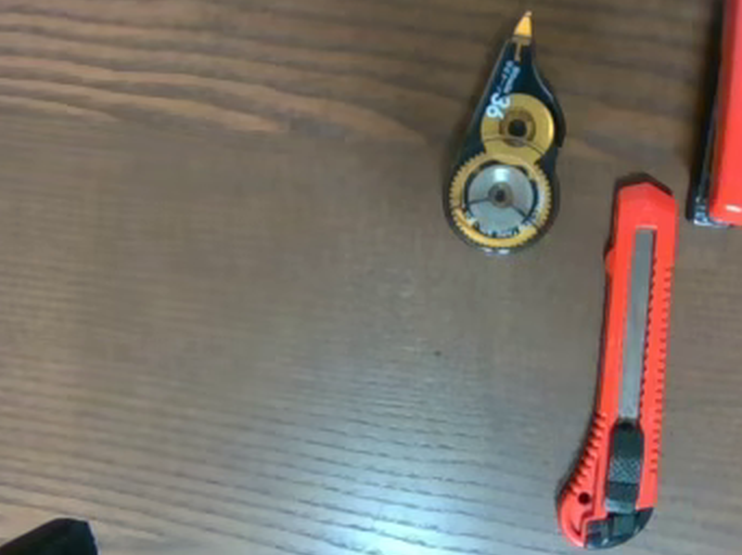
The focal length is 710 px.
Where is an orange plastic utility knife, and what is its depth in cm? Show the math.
Location: (610, 488)
Endpoints: (598, 547), (666, 191)
Span in the image = √((666 − 598)² + (547 − 191)²) = 362 px
Actual span ≈ 14.6 cm
Distance = focal length × actual span ÷ span in the image = 710 × 14.6 ÷ 362 = 28.6 cm
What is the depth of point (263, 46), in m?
0.304
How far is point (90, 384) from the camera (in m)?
0.311
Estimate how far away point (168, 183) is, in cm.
30.7
